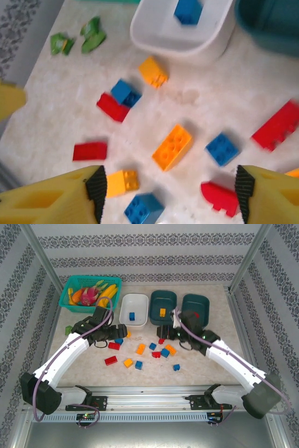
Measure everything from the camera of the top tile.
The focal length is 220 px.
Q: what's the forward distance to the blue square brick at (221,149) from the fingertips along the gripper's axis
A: 14.7 cm.
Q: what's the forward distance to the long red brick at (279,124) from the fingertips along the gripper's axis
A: 13.2 cm.
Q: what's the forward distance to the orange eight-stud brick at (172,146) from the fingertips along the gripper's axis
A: 17.8 cm.
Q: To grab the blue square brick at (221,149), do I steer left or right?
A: Right.
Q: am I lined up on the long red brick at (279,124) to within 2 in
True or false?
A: False.
